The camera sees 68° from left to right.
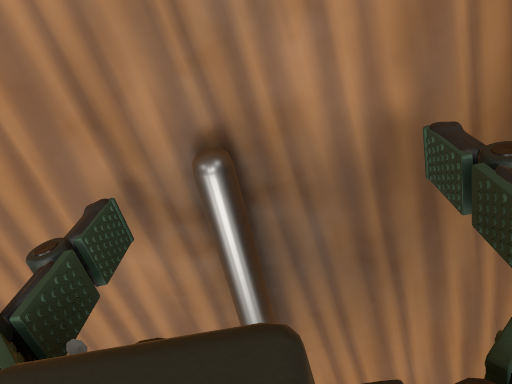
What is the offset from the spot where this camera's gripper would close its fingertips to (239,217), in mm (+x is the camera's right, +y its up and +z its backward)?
(-14, -16, -39)

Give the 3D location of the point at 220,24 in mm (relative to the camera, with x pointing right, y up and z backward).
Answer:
(-17, 82, -185)

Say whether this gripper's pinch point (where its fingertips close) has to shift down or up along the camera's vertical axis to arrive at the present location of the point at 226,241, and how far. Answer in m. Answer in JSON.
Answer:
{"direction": "down", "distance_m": 0.030}

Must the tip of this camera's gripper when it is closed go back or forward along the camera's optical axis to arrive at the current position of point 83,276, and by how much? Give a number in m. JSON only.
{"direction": "back", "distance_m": 0.028}

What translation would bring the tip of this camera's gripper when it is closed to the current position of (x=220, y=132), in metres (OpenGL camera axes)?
(-0.024, 0.031, -0.037)

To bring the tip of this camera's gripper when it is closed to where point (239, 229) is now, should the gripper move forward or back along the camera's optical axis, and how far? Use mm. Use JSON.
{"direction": "forward", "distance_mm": 41}

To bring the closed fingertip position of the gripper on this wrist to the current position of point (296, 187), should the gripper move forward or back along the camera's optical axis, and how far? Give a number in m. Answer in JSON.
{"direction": "forward", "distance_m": 0.055}

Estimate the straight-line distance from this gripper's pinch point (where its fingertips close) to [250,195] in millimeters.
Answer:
56

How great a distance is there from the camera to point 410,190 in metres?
0.23

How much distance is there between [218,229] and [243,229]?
0.047 feet

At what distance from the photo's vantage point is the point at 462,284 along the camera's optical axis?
0.27 metres

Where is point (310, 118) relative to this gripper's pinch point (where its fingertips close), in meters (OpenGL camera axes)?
(0.025, 0.038, -0.037)

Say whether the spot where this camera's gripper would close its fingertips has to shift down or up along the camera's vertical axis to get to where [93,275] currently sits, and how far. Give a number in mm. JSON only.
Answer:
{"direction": "down", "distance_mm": 36}

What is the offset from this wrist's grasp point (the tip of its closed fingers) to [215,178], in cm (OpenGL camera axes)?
(-2.5, 0.5, -2.4)

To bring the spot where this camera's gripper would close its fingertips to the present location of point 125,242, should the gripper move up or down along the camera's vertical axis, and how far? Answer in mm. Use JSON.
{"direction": "down", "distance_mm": 26}

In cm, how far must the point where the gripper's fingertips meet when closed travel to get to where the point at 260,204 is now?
6.0

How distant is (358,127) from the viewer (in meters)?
0.21

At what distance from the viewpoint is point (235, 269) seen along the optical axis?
0.22 m

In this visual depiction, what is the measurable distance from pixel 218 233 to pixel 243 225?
1.5 cm

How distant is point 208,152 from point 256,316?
0.11 m
